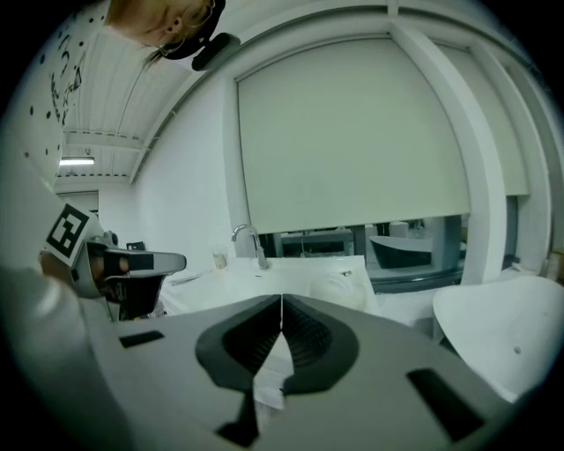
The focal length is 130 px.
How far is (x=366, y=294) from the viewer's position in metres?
0.328

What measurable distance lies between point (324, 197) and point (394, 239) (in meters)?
1.097

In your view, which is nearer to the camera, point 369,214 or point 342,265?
point 342,265

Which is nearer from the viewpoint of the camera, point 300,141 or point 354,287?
point 354,287

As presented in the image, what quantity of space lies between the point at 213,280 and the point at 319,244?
40.82 inches

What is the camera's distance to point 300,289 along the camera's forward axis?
1.644ft

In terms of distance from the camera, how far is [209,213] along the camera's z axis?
36.23 inches

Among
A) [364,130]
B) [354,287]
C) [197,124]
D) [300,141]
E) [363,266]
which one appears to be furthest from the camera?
[197,124]

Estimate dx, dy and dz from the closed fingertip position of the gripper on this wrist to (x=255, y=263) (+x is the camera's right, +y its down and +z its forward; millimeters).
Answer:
(-170, 170, 661)

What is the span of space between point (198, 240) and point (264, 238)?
1.889 ft

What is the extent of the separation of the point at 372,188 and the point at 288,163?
53.5cm

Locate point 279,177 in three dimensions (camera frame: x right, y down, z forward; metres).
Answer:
(-0.033, -0.331, 0.864)

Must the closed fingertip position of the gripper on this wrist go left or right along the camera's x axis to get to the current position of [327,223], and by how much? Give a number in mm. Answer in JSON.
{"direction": "right", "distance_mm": 264}

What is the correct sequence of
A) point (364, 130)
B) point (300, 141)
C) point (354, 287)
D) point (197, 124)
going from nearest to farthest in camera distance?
point (354, 287) < point (364, 130) < point (300, 141) < point (197, 124)

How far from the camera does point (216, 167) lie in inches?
33.52

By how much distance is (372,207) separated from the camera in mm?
663

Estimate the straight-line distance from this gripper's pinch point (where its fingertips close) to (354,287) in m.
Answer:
0.331

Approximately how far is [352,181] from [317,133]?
37.2 centimetres

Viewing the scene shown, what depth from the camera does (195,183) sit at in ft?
3.155

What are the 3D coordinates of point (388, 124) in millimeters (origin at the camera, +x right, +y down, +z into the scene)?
(607, -600, 546)

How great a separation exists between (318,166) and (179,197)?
4.206ft

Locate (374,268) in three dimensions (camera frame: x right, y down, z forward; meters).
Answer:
(0.863, 0.403, 1.114)

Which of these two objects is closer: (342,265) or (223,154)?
(342,265)

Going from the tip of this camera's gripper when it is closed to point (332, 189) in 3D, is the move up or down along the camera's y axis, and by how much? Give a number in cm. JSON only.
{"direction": "up", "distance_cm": 26.9}

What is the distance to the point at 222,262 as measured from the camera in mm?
836

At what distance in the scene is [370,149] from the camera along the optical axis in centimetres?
61.9

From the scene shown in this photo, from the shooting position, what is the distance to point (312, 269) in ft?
1.962
